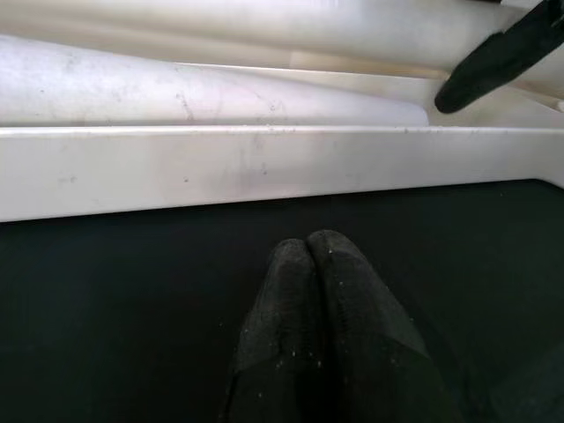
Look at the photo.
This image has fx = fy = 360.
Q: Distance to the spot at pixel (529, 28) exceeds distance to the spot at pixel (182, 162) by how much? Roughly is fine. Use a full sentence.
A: Measured from the camera, the spot at pixel (529, 28) sits behind the spot at pixel (182, 162) by 3 inches.
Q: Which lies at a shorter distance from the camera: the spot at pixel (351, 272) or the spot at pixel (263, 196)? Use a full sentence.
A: Of the spot at pixel (351, 272) and the spot at pixel (263, 196), the camera is closer to the spot at pixel (351, 272).
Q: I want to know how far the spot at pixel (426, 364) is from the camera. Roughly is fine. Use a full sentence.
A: The spot at pixel (426, 364) appears at a camera distance of 2 inches.
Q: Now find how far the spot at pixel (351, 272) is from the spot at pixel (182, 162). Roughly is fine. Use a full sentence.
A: Between the spot at pixel (182, 162) and the spot at pixel (351, 272), the distance is 3 inches.
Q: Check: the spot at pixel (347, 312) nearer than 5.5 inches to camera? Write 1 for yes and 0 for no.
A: 1
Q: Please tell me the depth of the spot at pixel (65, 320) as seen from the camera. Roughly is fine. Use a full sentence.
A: The distance from the camera to the spot at pixel (65, 320) comes out to 4 inches.
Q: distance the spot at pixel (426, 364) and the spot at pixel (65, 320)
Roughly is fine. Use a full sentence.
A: Between the spot at pixel (426, 364) and the spot at pixel (65, 320), the distance is 3 inches.
